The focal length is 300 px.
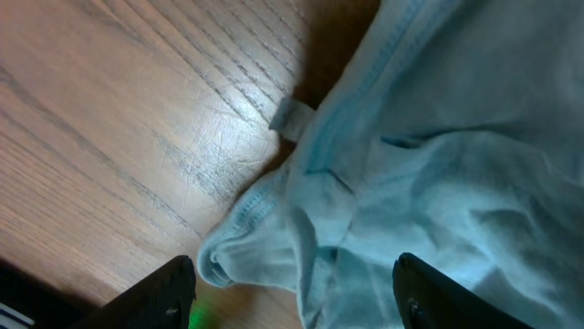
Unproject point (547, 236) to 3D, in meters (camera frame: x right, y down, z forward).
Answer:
(0.110, 0.031, 0.127)

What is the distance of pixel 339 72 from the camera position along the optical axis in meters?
0.123

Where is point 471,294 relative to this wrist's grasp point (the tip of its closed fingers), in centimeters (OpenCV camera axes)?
(4.1, -0.5, -2.9)

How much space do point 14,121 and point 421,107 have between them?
20.1 centimetres

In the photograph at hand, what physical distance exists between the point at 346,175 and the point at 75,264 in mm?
195

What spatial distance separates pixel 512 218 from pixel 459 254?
28mm

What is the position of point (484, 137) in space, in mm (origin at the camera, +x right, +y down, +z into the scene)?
(76, -11, 118)

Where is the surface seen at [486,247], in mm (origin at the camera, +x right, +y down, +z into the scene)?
(87, 37, 133)

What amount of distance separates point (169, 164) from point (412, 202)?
12.1 cm

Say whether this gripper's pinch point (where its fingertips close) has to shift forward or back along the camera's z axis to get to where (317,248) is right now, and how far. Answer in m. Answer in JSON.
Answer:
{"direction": "forward", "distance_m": 0.054}

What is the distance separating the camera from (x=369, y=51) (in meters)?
0.110

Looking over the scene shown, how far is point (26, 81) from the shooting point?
14.3 cm

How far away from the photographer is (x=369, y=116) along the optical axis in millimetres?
122

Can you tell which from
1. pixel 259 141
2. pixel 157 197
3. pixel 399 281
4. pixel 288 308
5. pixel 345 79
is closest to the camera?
pixel 399 281

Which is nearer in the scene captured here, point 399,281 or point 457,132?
point 399,281

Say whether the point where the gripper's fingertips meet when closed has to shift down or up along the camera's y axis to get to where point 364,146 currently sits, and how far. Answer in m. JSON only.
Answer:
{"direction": "up", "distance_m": 0.042}

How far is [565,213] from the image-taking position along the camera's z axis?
0.405 ft

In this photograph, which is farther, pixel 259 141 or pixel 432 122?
pixel 259 141

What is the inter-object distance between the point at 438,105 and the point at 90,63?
15.3 centimetres

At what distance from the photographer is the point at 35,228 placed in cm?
18.8

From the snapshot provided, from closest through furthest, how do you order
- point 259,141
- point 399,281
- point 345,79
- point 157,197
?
point 399,281, point 345,79, point 259,141, point 157,197

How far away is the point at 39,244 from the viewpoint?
0.639ft

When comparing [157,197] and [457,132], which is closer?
[457,132]

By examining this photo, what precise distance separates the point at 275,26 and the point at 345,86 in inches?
1.47

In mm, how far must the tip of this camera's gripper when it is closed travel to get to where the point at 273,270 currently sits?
71

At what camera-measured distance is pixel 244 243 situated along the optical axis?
154 millimetres

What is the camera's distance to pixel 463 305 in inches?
2.41
